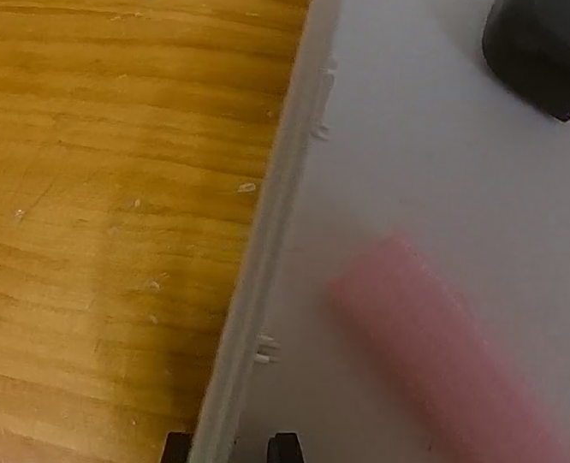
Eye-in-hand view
Question: Give me the range from the camera to the surface at (62, 14). Answer in a sentence.
Answer: It's 27.5 centimetres away.

Question: Are the camera and the surface at (15, 182) separated by more than 10 centimetres?
Answer: yes

Question: Where along the depth axis is the surface at (0, 217), counting from the camera? Tell me briefly.
Answer: Estimated at 24.7 centimetres.

